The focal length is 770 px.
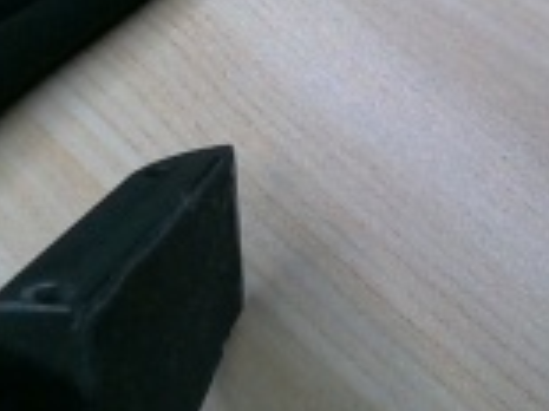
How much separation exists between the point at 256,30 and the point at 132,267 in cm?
6.8

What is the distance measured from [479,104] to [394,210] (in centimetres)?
2.2

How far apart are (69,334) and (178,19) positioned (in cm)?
7.9

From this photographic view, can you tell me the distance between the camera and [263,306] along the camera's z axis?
0.11 meters

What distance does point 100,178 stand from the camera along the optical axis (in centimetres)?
12.2

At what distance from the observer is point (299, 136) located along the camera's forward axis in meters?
0.12

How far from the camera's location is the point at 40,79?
0.433ft

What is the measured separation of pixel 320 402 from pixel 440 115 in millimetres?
45

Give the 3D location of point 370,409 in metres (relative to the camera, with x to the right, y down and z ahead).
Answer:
(0.012, 0.026, 0.100)

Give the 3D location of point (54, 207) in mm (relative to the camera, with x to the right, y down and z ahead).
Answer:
(-30, 0, 122)

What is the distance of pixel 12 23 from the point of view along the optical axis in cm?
12.5

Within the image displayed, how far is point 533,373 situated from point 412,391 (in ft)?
0.05

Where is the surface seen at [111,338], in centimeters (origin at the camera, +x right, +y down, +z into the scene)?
(-1.2, 1.0, 6.7)

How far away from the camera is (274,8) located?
0.13m

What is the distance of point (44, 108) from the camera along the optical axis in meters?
0.13

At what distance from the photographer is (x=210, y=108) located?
12.3cm

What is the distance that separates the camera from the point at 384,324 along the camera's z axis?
4.10 inches

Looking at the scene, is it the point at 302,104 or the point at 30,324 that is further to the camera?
the point at 302,104

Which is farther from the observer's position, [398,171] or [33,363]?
[398,171]
